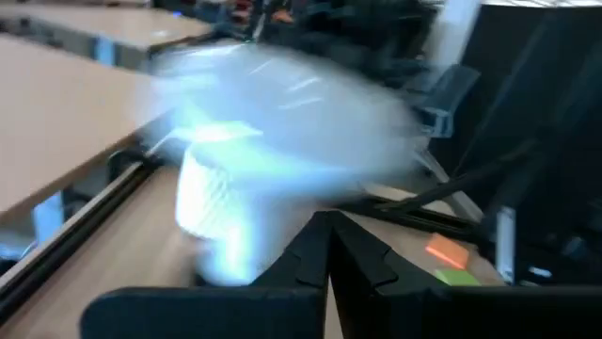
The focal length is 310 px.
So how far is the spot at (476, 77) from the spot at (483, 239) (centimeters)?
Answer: 274.6 cm
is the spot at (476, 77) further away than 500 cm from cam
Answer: nope
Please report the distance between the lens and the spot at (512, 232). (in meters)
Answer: 0.627 m
